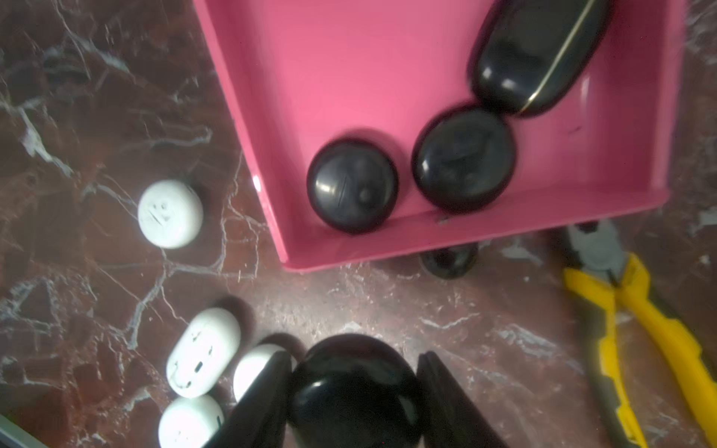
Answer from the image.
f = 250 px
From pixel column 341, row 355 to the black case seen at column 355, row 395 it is 0.5 in.
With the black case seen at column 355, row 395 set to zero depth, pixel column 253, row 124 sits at 1.6 in.
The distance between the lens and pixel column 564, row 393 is 6.3 in.
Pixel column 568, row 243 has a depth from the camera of 5.8 in.
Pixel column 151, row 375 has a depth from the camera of 8.5 in.
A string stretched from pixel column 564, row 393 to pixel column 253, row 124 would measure 9.3 in.
